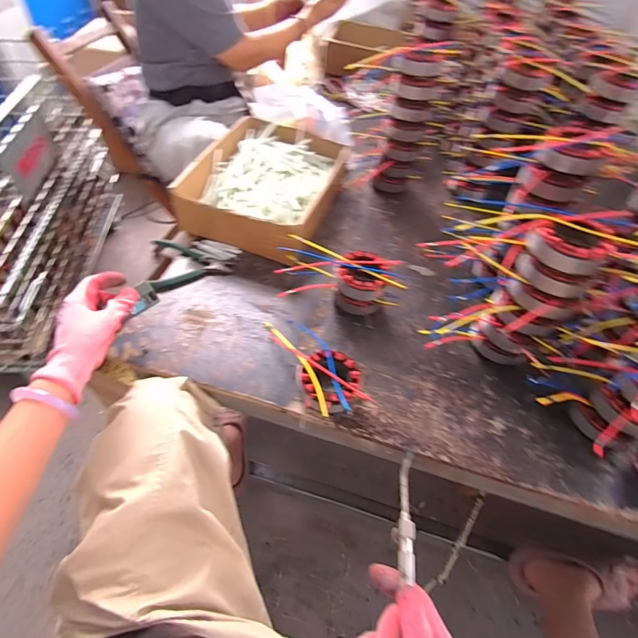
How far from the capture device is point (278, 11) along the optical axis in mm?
1105

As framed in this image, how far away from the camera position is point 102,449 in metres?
0.45

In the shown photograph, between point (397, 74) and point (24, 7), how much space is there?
1.68m

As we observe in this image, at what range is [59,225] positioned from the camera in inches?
41.84

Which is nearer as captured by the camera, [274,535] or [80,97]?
[274,535]

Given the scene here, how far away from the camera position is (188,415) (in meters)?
0.48

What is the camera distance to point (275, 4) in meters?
1.10

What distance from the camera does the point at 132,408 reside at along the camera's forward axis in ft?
1.48

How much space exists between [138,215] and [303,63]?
841 mm

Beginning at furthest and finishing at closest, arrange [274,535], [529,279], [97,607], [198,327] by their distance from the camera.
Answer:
[274,535] → [198,327] → [529,279] → [97,607]

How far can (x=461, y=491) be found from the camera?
3.300ft

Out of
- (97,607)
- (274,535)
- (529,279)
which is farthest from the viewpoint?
(274,535)

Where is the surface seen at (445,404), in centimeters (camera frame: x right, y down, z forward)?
(18.2, 12.5, 56.2)

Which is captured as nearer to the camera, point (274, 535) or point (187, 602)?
point (187, 602)

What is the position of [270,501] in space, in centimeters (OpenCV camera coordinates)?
(-12.2, 45.7, 94.5)

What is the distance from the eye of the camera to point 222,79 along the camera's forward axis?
1.08m

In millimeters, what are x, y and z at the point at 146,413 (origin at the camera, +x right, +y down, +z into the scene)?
(-204, 112, 446)

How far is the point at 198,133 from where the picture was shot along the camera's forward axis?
86.2cm

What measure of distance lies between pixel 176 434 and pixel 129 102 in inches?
41.98

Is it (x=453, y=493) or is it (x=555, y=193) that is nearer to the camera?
(x=555, y=193)

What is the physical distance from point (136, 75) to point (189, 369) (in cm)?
100.1

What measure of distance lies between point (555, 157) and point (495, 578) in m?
0.89

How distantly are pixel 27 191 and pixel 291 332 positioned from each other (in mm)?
813
